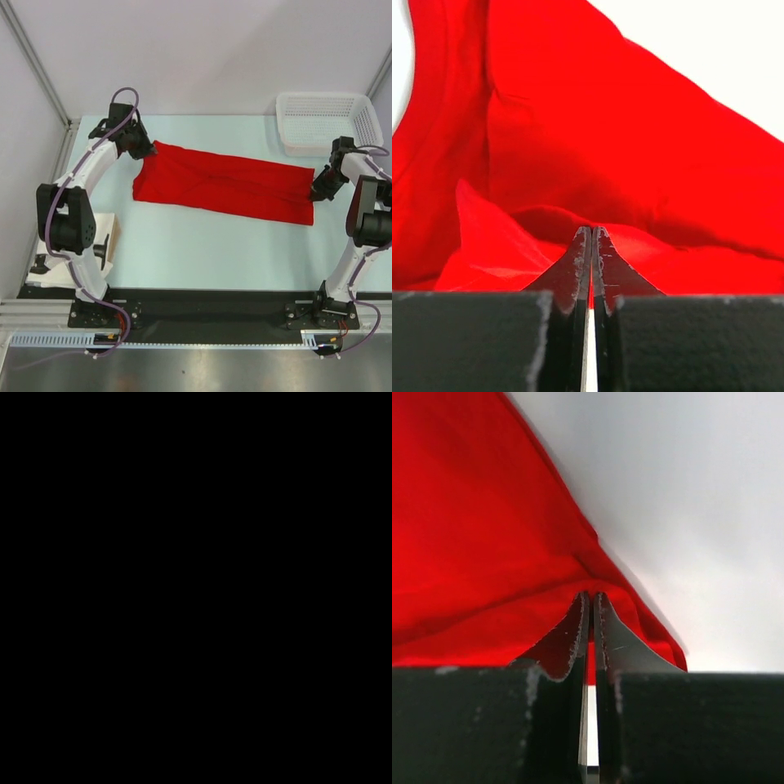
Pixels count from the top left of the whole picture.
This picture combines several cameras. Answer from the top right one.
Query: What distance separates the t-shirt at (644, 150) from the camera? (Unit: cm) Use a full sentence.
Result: Along the camera's viewing axis, the t-shirt at (644, 150) is 31.6 cm out.
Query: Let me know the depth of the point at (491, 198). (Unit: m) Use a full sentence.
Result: The z-distance from the camera to the point at (491, 198) is 0.262 m.
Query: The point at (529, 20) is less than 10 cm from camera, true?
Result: nope
